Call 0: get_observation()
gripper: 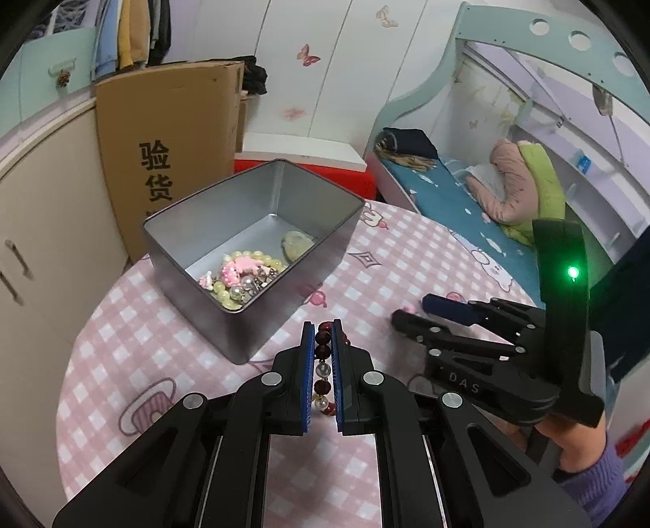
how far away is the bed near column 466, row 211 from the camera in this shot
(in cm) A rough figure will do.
Roughly 113 cm
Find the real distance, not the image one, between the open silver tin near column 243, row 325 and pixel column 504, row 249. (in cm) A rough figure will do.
Roughly 131 cm
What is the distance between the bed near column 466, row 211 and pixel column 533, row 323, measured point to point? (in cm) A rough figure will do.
Roughly 122 cm
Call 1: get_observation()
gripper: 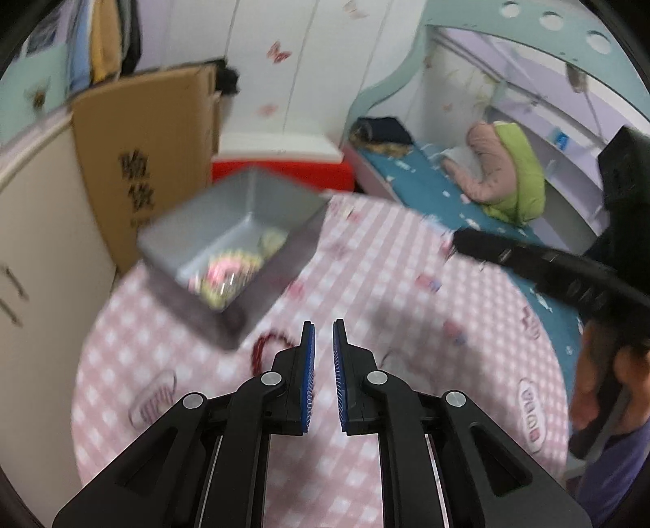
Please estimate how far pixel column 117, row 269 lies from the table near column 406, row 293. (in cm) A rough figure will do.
Roughly 117 cm
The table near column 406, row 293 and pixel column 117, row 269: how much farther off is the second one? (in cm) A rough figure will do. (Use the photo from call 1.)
Roughly 60 cm
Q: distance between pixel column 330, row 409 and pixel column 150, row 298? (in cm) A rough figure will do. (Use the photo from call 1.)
Roughly 18 cm
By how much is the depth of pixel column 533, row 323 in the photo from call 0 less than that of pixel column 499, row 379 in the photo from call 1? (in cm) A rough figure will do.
7 cm
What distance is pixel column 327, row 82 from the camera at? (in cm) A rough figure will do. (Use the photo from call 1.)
Roughly 115 cm
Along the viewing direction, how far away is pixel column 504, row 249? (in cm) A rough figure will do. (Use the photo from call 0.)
Roughly 101 cm
